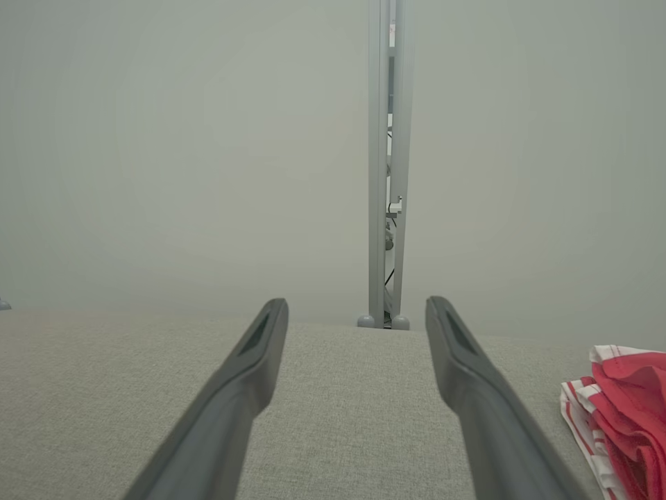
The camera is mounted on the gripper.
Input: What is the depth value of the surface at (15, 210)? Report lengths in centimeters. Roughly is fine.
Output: Approximately 82cm.
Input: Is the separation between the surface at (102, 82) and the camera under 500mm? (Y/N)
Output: N
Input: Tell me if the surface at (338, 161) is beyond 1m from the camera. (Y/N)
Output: N
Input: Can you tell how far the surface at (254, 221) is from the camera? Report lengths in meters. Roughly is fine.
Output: Close to 0.74m.
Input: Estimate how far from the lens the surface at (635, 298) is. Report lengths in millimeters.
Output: The depth is 627mm.
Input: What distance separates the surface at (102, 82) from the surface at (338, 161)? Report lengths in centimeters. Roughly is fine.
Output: Just about 50cm.
